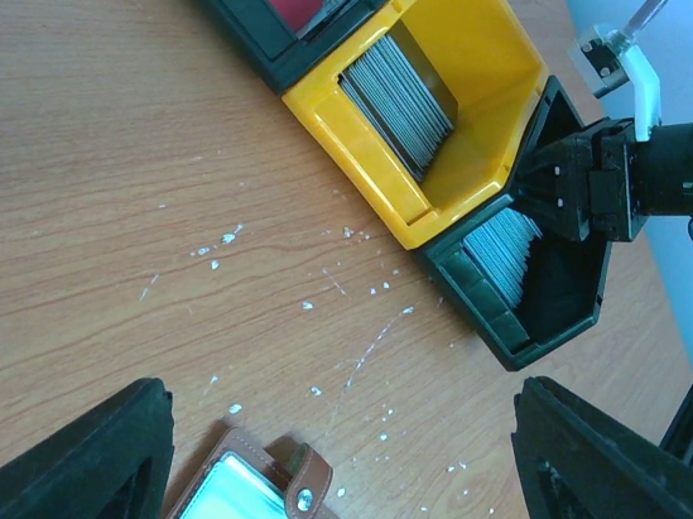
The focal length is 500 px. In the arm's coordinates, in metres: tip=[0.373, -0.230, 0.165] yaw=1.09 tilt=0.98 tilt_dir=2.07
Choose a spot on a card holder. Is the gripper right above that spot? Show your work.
Card holder: at (241, 489)
Going straight down, the gripper lands at: (113, 400)
Offset right in the picture ≈ 0.057 m
Offset up in the picture ≈ -0.038 m
Picture right, in the arm's axes = (cos(yaw), sin(yaw)) = (cos(1.09), sin(1.09)) = (0.462, 0.887)
Picture up, in the arm's axes = (-sin(yaw), cos(yaw)) = (-0.887, 0.462)
Move = offset right * picture right + offset up * picture up = 0.057 * (0.462, 0.887) + (-0.038) * (-0.887, 0.462) = (0.060, 0.033) m
Target = tip + move = (0.373, -0.230) + (0.060, 0.033) = (0.433, -0.197) m
Distance to move = sqrt(0.060^2 + 0.033^2) = 0.068 m
Lined up (within 0.02 m)? 0.068 >= 0.02, so no
